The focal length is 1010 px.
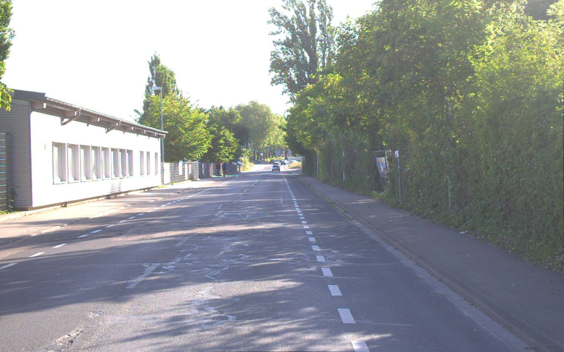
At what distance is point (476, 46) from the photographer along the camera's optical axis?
2113cm

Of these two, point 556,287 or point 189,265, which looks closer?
point 556,287

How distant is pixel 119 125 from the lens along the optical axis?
47653 millimetres

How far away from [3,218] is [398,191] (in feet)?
48.4

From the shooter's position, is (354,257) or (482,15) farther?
(482,15)

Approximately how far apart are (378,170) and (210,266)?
30.6 metres

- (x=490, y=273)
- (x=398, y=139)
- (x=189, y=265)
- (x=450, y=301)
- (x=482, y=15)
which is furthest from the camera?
(x=398, y=139)

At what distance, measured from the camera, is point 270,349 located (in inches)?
320

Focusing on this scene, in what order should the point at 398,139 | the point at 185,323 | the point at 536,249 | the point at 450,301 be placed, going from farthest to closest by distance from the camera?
the point at 398,139
the point at 536,249
the point at 450,301
the point at 185,323

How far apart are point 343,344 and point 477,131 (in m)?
13.3

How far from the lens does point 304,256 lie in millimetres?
15800

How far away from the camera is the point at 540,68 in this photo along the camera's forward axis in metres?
16.5

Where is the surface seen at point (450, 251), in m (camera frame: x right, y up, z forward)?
(2.74, -1.28, 16.24)

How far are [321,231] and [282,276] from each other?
27.2 ft

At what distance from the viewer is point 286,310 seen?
10187mm

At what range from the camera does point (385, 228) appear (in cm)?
2246

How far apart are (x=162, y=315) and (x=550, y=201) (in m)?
7.42

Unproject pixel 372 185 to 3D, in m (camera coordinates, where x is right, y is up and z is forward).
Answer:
(4.18, -0.59, 45.31)

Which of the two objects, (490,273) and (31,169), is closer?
(490,273)

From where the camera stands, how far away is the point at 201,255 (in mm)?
16037

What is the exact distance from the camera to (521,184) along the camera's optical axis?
55.1 ft

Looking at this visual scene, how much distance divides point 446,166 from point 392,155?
14380mm

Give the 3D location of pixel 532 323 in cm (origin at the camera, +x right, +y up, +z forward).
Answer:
(234, -140, 931)
